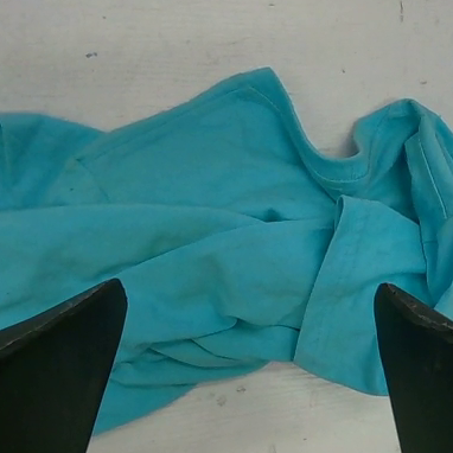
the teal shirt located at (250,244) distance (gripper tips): 12.9 cm
